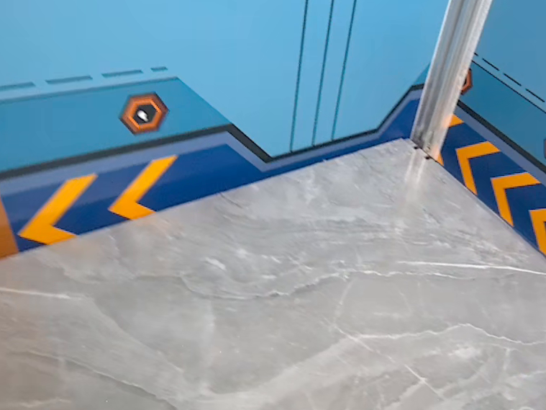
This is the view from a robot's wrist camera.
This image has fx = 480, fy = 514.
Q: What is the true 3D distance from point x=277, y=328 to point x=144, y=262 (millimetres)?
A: 156
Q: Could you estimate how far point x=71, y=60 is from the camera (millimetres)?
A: 499
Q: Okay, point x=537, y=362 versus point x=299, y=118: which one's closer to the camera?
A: point x=537, y=362
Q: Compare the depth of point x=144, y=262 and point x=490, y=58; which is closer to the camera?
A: point x=144, y=262
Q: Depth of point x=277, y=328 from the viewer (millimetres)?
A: 506
